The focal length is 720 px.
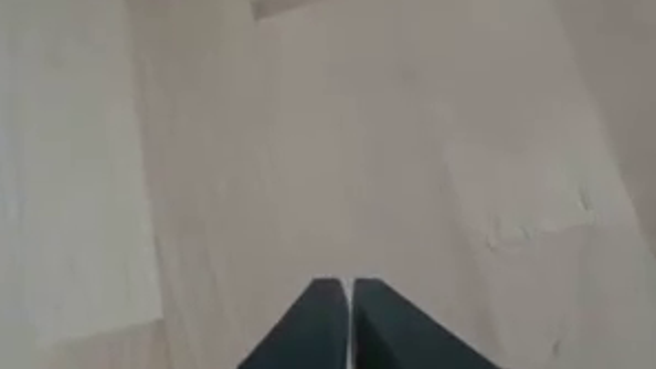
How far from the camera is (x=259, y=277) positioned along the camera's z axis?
0.219 m

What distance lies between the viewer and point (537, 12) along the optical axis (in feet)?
0.778

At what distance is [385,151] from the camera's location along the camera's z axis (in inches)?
8.97

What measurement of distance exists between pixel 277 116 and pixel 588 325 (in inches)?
4.47

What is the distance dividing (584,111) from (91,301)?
16.3 cm

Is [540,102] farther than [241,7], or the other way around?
[241,7]

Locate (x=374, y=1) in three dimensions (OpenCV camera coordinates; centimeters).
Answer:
(1.5, -6.2, 24.9)

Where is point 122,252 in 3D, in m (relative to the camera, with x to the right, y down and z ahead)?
(-0.067, 0.022, 0.229)

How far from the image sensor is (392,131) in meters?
0.230

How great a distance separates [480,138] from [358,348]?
0.136 meters

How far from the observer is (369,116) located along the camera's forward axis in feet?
0.764

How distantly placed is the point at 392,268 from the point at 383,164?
0.109 feet

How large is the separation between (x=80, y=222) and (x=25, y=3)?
99 mm

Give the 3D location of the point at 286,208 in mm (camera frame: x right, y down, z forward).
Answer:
(-14, 8, 226)

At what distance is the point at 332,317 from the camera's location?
9.5cm

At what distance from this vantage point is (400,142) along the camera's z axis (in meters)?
0.228

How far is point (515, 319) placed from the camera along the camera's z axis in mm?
203

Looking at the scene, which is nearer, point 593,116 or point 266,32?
point 593,116

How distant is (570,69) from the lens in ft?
0.749

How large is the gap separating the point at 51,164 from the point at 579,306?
17.6 cm

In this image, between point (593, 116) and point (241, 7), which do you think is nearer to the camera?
point (593, 116)
